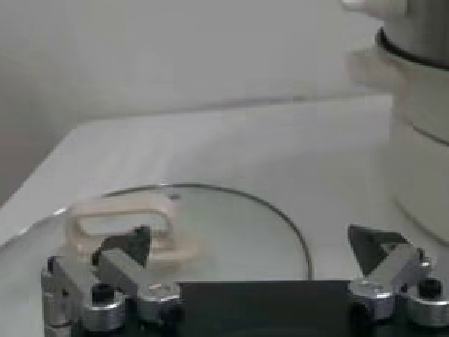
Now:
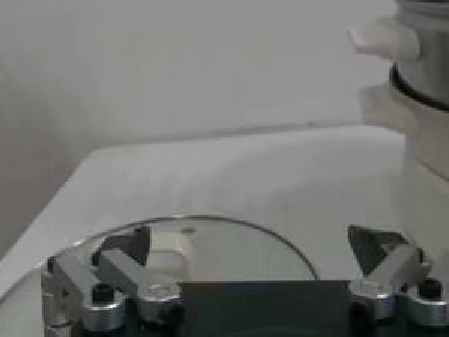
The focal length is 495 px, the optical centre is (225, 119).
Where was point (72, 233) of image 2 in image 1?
[55, 202]
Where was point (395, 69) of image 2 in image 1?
[383, 33]
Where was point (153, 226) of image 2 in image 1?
[138, 194]
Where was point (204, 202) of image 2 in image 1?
[190, 171]
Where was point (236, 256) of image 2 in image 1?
[221, 222]
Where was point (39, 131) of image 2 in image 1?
[22, 105]
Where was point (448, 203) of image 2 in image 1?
[434, 163]
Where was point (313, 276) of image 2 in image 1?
[298, 239]
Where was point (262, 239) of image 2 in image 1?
[247, 206]
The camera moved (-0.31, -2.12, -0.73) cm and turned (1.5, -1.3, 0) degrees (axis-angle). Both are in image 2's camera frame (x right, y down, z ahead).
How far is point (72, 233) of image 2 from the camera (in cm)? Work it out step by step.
Match in image 1: (55, 202)
Lens distortion: small
With the camera's turn undone = (55, 202) rotated by (-1.5, 1.3, 0) degrees = (67, 215)
Shift in y = 215 - 233 = -18 px
Pixels from centre = 215 - 119 = 96 px
Depth = (focal length * move down - pixels from centre * move ahead) / shift = (495 * (-2.12) - 96 * (-0.73)) / (-18) = (-1049.4 - (-70.08)) / (-18) = -979.32 / (-18) = 54.4 cm
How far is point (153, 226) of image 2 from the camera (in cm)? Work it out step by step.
Match in image 1: (138, 194)
Lens distortion: small
With the camera's turn undone = (138, 194) rotated by (-1.5, 1.3, 0) degrees = (149, 207)
Shift in y = 207 - 226 = -19 px
Pixels from centre = 207 - 119 = 88 px
Depth = (focal length * move down - pixels from centre * move ahead) / shift = (495 * (-2.12) - 88 * (-0.73)) / (-19) = (-1049.4 - (-64.24)) / (-19) = -985.16 / (-19) = 51.9 cm
